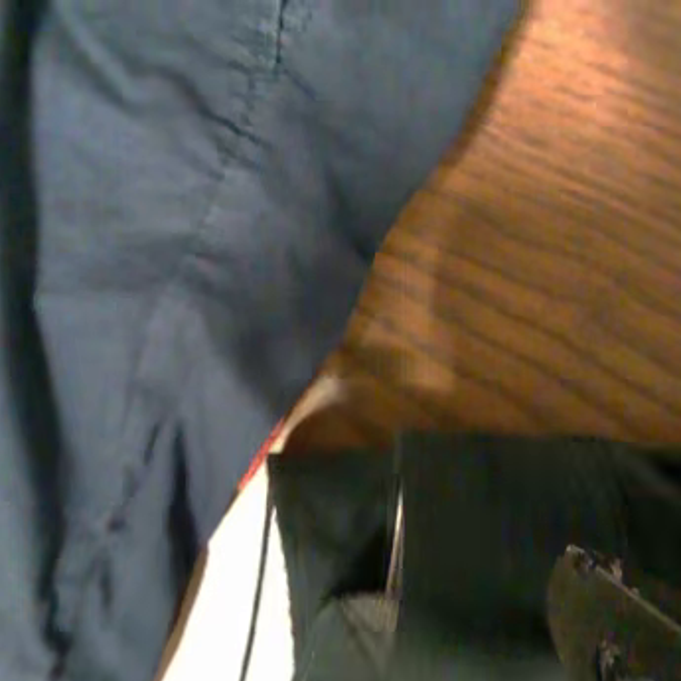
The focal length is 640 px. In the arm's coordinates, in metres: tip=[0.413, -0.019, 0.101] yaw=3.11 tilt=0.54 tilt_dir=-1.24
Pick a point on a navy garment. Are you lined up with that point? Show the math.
Navy garment: at (4, 218)
Where the gripper would land: (321, 480)
Gap right in the image ~ -0.078 m
Gap up in the image ~ 0.073 m
Image right, in the arm's axes = (cos(yaw), sin(yaw)) = (cos(3.11), sin(3.11)) = (-1.000, 0.032)
Image up, in the arm's axes = (-sin(yaw), cos(yaw)) = (-0.032, -1.000)
Move = gap right * image right + gap up * image up = -0.078 * (-1.000, 0.032) + 0.073 * (-0.032, -1.000) = (0.076, -0.075) m
Goal = tip + move = (0.413, -0.019) + (0.076, -0.075) = (0.489, -0.094) m
Length of the move = sqrt(0.076**2 + (-0.075)**2) = 0.107 m
Lined up (within 0.02 m)? 0.107 >= 0.02, so no
